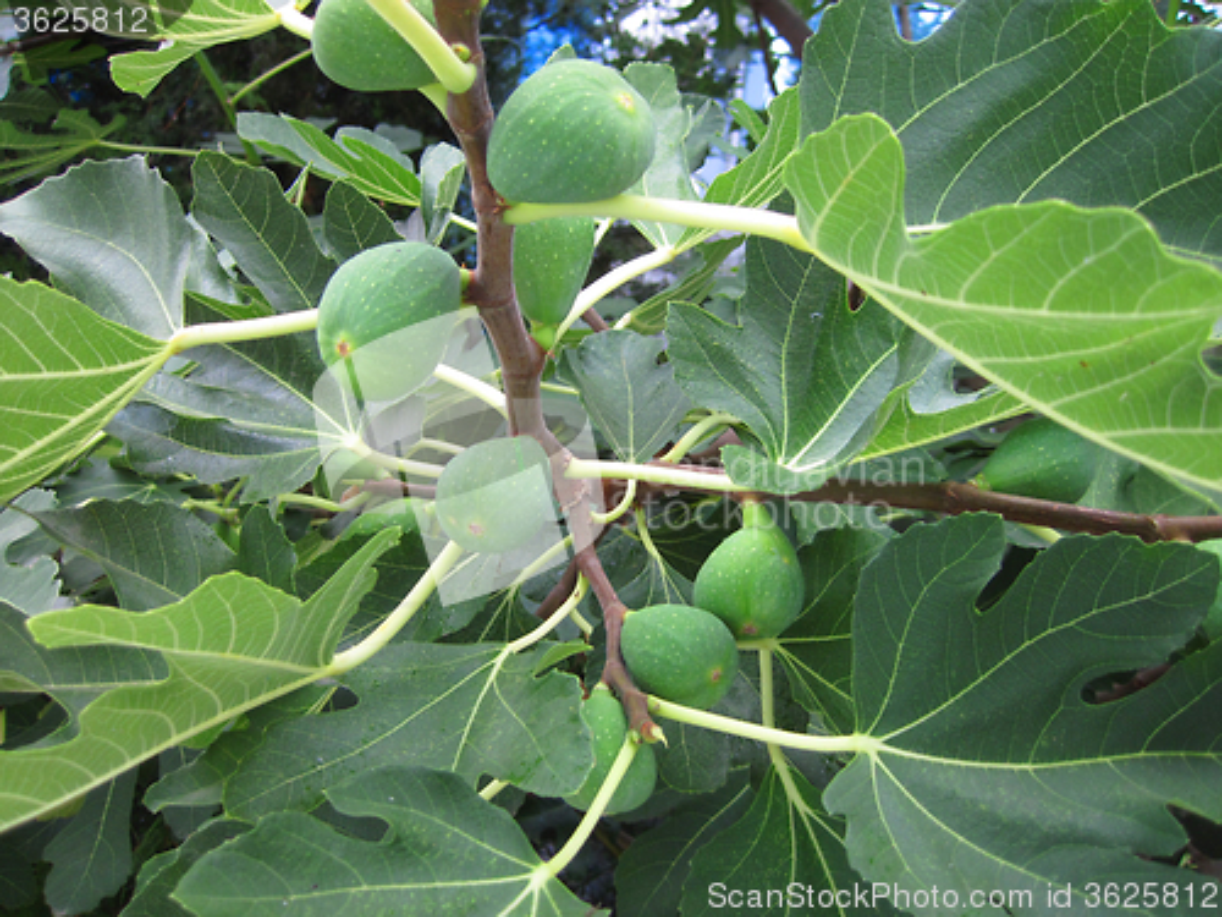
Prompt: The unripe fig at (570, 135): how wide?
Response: 3.4cm, roughly.

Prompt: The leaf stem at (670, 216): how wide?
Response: 0.5cm, roughly.

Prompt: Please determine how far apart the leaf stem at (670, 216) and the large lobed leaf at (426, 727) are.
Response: Close to 18.4cm.

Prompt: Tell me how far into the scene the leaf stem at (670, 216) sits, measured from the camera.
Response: Roughly 24.8cm.

